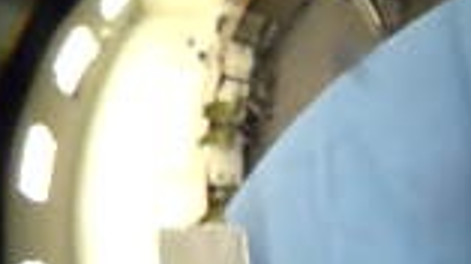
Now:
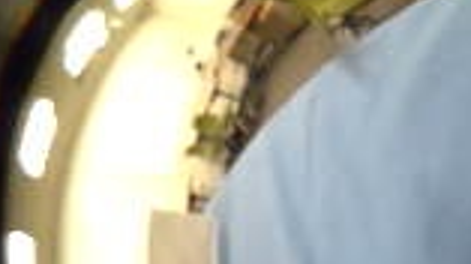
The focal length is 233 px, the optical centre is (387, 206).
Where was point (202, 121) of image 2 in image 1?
[212, 109]
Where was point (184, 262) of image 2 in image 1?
out of view
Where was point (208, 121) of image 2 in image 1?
[218, 108]
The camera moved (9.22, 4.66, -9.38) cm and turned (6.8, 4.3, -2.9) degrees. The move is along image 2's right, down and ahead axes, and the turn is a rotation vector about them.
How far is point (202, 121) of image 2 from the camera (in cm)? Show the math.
Match in image 1: (212, 109)
Lens distortion: too large to triangulate
Depth by eye: about 227.0 cm
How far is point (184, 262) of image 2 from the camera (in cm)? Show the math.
Match in image 1: out of view, so can't triangulate
Depth by eye: about 37.6 cm
